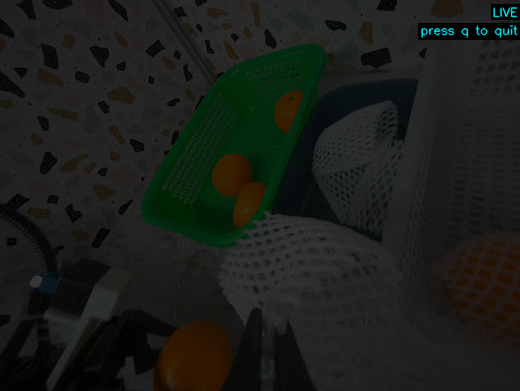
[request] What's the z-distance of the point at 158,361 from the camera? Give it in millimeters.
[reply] 217
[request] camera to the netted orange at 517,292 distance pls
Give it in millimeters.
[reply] 145
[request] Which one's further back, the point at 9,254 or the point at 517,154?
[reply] point at 9,254
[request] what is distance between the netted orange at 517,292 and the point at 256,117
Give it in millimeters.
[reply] 482
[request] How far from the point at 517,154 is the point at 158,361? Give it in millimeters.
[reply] 437
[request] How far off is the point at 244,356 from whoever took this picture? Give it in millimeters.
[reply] 68
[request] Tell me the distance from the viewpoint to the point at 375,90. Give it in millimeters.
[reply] 315
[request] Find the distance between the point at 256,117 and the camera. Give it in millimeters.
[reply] 521
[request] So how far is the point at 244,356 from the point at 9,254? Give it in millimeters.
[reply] 740
